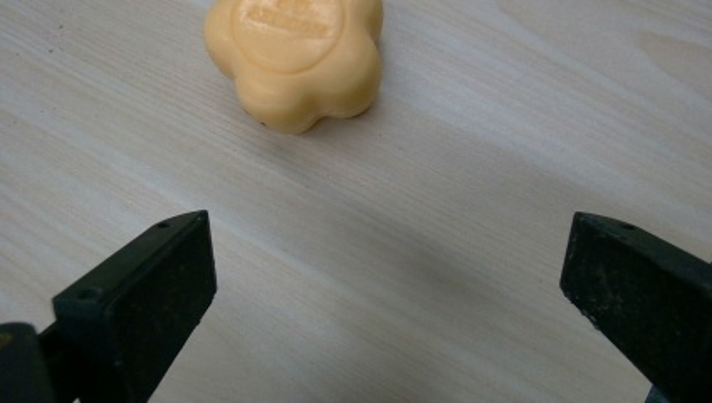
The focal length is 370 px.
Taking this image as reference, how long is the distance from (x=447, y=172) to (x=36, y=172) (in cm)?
18.2

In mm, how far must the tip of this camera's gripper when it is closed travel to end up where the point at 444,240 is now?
44

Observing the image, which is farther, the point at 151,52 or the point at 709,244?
the point at 151,52

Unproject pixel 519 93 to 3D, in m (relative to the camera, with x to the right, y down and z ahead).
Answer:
(0.067, -0.044, 0.148)

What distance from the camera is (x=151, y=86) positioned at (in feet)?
0.531

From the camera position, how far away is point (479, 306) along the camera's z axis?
143mm

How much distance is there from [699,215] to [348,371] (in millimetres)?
149

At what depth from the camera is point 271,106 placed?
12.2cm

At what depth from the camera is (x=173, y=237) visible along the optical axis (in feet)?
0.251

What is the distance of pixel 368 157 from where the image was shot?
0.151 meters

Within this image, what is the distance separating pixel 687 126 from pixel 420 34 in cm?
11.1

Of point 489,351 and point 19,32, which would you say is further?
point 19,32

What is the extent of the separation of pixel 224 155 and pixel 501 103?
11.8 cm

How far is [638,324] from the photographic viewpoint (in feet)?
0.229

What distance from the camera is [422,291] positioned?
0.146 metres

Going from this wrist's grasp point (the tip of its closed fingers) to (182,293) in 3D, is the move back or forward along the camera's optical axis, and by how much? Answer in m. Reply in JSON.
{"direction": "back", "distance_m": 0.036}

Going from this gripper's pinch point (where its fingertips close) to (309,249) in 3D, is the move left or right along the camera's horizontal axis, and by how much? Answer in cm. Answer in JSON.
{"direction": "left", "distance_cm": 2.8}

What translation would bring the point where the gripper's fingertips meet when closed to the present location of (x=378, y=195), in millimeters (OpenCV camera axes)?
(1, -9, 37)

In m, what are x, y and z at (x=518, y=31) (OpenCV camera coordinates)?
(0.067, -0.071, 0.150)

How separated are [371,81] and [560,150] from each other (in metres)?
0.082

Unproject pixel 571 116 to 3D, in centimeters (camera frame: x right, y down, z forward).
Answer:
(8.7, -3.4, 14.6)

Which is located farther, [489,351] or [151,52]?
[151,52]

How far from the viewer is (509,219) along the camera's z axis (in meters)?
0.145

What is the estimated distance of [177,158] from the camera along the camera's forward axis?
0.158m

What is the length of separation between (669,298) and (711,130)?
0.398 ft
